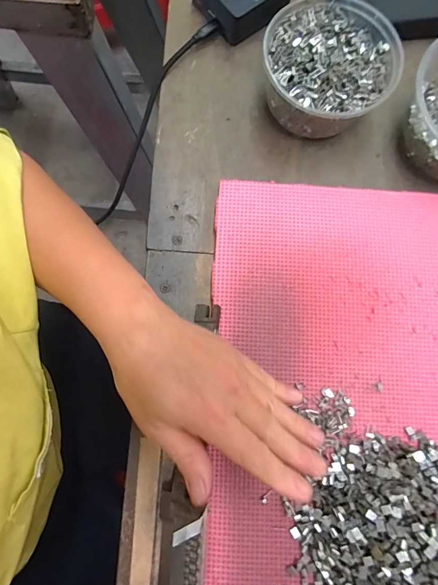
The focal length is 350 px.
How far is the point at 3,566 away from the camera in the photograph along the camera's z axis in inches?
8.41

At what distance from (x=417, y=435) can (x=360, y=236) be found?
0.549ft

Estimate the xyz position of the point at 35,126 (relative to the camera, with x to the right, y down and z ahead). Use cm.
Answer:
(-60.1, -54.2, 108.7)

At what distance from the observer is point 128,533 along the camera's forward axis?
0.881ft

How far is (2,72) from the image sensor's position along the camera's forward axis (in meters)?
0.91

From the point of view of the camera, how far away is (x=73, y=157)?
111.6cm

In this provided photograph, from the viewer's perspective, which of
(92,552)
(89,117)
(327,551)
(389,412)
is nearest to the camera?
(327,551)

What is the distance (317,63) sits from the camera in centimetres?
28.6

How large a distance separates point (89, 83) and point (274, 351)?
52.0 centimetres

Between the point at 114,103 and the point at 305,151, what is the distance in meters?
0.39

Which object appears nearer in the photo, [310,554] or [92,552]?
[310,554]

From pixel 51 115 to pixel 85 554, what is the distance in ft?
3.78

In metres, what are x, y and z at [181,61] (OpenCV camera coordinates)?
(-0.039, -0.233, 0.345)

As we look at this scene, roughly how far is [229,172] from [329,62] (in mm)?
117

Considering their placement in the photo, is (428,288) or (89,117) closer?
(428,288)

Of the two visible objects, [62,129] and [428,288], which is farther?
[62,129]

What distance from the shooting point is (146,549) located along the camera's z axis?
268mm

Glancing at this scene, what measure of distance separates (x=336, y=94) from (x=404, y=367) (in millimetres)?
229

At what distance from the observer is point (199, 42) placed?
34.6 cm

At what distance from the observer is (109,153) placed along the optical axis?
0.67m

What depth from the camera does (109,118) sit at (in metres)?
0.60

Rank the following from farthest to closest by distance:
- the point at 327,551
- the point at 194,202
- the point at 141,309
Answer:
1. the point at 194,202
2. the point at 327,551
3. the point at 141,309

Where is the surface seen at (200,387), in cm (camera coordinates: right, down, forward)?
(-1.2, 5.7, 21.0)
